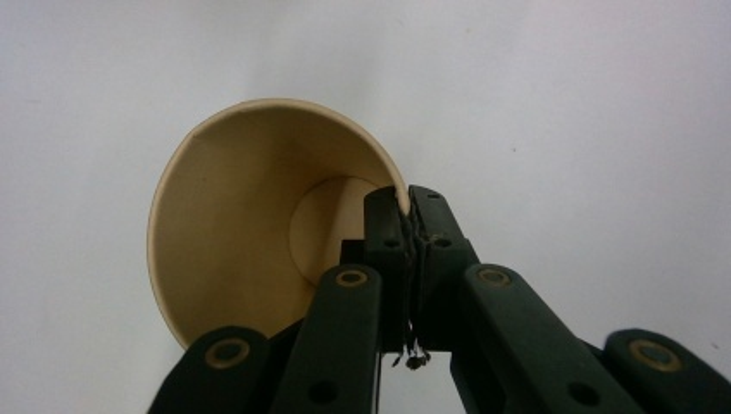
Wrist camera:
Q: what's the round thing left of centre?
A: It's an empty tan cup, seen through its open top.
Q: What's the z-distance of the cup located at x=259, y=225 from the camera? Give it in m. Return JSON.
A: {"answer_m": 0.165}
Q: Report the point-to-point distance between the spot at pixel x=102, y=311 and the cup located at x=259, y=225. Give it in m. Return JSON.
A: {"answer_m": 0.119}
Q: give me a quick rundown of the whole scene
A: A black two-finger gripper is pinching the rim of an empty tan cup on its right side. The background is a plain whitish surface with a few tiny specks.
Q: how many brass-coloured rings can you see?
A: There are four brass-coloured rings.
